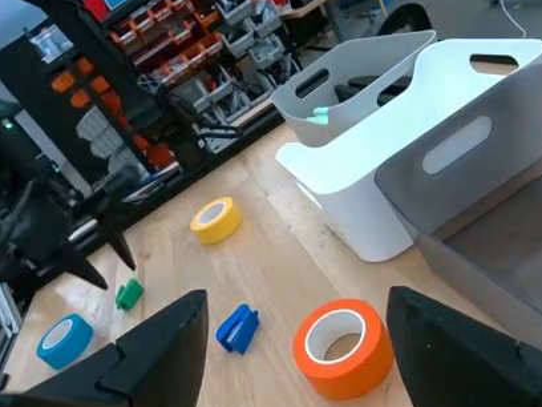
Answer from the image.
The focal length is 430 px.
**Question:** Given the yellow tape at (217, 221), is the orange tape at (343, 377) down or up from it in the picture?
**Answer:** down

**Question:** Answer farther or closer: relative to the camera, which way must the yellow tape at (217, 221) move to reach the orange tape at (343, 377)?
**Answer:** closer

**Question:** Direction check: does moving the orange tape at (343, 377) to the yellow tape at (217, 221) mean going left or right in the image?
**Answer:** left

